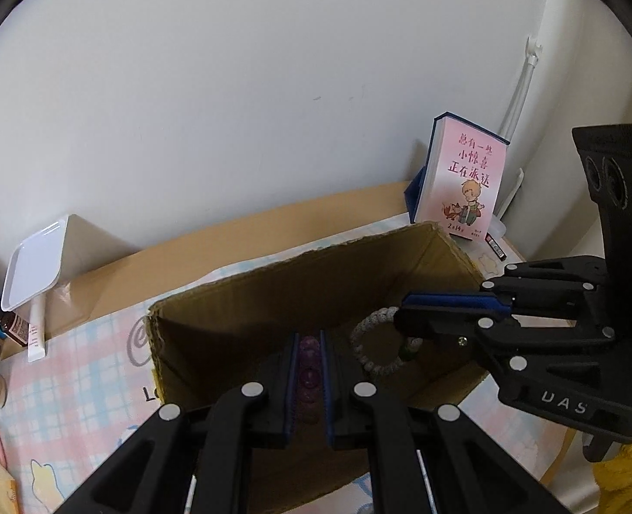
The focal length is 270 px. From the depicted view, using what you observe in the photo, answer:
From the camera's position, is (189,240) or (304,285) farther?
(189,240)

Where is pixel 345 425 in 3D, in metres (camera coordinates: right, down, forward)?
(0.009, 0.049, 0.067)

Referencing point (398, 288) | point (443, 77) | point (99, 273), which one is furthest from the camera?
point (443, 77)

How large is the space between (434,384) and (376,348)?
6.0 cm

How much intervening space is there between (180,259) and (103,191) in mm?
118

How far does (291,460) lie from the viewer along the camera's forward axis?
5.90 inches

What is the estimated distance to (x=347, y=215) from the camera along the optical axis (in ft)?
1.134

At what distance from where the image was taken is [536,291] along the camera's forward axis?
3.99 inches

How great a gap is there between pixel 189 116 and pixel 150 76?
60mm

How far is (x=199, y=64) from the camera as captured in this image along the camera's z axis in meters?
0.176

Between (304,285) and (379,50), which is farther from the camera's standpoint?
(379,50)

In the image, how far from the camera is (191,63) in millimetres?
171

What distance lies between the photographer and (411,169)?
437mm

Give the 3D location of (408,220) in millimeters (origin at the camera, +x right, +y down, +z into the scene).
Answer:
(128, -53, 356)

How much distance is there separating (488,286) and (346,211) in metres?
0.251

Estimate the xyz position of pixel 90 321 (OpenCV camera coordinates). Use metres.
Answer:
(-0.231, 0.061, 0.195)

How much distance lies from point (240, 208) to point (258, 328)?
0.209 metres

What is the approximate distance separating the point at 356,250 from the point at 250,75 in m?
0.204

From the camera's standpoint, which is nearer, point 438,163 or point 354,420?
point 354,420

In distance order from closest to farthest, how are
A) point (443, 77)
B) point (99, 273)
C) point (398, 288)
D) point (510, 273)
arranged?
1. point (510, 273)
2. point (398, 288)
3. point (99, 273)
4. point (443, 77)

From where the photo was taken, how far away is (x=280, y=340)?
0.186 m

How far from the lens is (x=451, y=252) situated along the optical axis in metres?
0.161

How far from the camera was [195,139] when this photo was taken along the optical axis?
0.755ft
